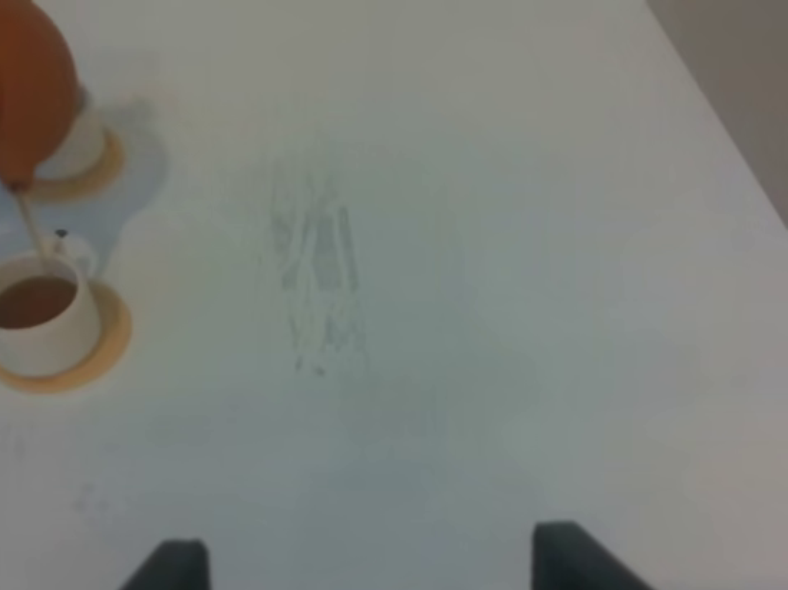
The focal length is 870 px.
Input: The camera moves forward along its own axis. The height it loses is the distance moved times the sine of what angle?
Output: About 48°.
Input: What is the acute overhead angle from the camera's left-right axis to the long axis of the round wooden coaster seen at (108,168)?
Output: About 54°.
